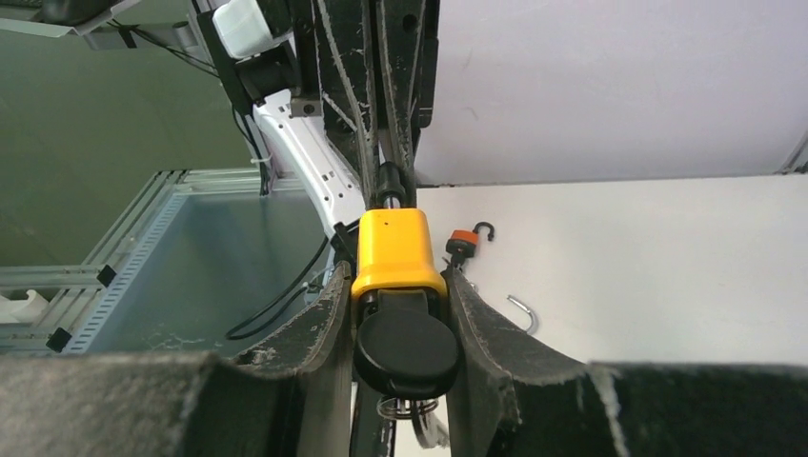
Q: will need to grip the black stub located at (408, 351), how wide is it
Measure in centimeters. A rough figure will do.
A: 2 cm.
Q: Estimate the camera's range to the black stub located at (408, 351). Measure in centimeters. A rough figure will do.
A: 9 cm.
